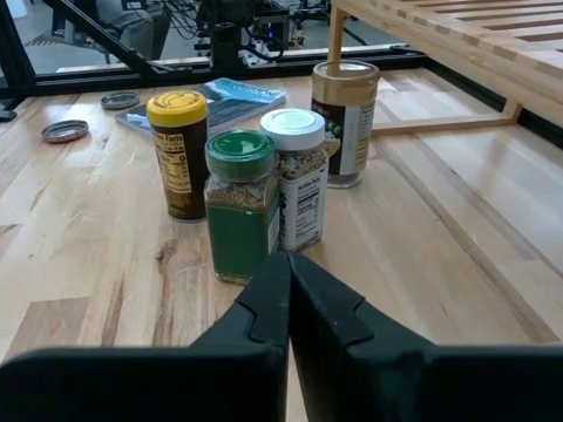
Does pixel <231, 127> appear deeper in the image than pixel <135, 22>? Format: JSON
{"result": false}
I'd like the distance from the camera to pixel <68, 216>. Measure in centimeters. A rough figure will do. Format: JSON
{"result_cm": 35}
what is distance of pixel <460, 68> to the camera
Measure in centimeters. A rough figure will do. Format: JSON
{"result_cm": 21}
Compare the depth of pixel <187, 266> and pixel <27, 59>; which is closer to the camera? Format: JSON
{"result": "pixel <187, 266>"}
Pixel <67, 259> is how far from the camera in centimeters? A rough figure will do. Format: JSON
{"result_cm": 30}
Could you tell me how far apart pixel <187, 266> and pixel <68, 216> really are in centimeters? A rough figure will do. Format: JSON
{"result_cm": 14}
